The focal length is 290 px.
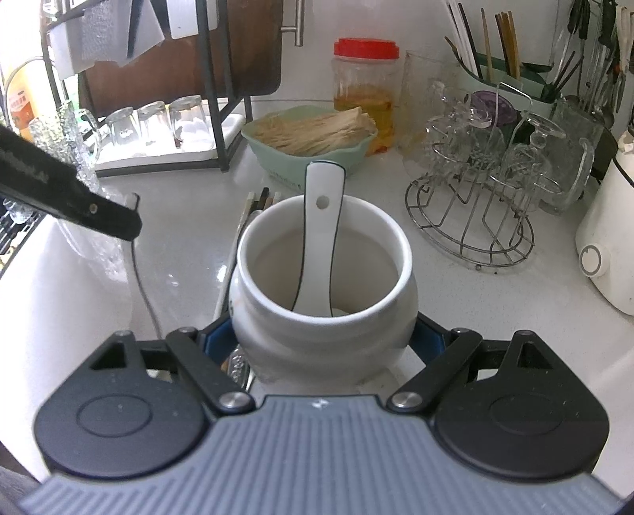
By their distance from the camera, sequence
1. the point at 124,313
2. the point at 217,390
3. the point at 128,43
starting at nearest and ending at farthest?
the point at 217,390 < the point at 124,313 < the point at 128,43

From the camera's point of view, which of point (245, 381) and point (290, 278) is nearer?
point (290, 278)

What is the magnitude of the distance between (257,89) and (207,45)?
0.397 ft

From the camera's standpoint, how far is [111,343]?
68mm

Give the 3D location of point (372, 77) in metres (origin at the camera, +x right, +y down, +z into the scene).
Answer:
(0.070, -0.228, 0.352)

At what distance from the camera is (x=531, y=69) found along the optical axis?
1.069 feet

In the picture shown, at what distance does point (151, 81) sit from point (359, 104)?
0.340 meters

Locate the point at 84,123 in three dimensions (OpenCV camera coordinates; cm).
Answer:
(-40.7, -20.7, 34.8)

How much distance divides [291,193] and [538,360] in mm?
314

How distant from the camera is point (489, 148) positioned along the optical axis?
0.282 m

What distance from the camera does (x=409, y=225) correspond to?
31.0cm

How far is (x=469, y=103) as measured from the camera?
25.5cm

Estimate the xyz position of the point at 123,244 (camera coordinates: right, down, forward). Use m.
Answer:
(-0.230, 0.001, 0.285)

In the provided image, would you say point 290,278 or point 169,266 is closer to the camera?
point 290,278

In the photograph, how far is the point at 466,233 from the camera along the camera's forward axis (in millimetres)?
300

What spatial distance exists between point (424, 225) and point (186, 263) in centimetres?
25.5

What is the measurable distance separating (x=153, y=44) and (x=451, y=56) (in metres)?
0.443

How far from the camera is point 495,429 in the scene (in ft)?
0.132

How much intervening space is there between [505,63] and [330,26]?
28.0 cm

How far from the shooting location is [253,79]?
372mm

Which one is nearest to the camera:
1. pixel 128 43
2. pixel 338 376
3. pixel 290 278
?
pixel 338 376

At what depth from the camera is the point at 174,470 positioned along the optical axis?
0.110ft

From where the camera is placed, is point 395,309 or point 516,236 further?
point 516,236
